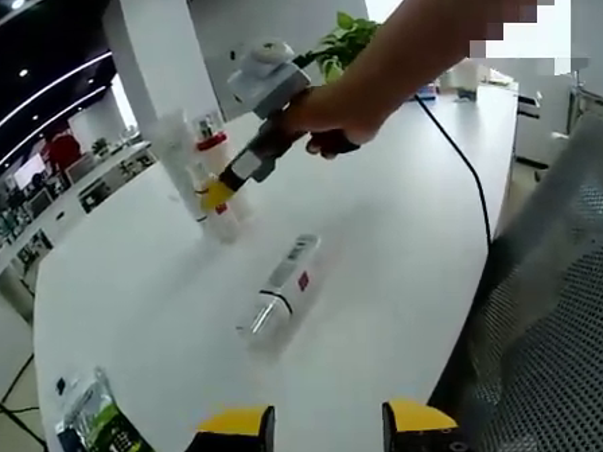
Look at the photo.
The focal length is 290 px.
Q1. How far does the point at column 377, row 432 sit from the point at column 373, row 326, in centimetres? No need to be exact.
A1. Around 9 cm, point to point.

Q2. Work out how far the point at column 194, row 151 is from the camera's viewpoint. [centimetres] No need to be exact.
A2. Somewhere near 35 cm.

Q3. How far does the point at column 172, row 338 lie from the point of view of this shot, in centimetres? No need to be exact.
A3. Around 25 cm.

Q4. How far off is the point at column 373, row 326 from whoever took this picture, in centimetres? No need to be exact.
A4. 21 cm.

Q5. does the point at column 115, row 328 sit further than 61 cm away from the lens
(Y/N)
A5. N

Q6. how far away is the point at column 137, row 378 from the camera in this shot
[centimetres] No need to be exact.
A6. The point at column 137, row 378 sits about 22 cm away.

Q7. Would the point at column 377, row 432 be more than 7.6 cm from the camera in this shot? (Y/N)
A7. Y

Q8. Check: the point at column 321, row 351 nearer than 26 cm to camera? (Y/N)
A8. Y

